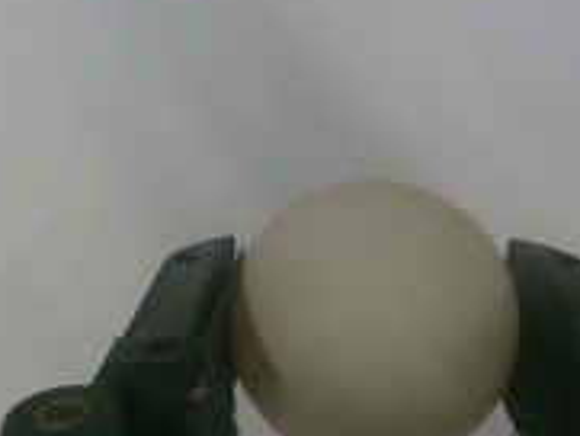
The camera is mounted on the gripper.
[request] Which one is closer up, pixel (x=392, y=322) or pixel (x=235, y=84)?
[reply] pixel (x=392, y=322)
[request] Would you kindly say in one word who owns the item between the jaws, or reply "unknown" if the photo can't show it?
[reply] Unknown
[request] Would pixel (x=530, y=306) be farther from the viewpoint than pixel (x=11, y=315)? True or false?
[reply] false
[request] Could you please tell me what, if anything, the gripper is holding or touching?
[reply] The gripper is holding a pale, round, ball-like object between its two fingers.
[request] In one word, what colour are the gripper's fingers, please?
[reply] Black
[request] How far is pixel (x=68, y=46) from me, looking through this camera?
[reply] 250 mm
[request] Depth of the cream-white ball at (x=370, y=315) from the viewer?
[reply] 86 mm
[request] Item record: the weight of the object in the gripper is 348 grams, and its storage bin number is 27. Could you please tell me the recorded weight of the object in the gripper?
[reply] The recorded weight of the object is 348 grams.
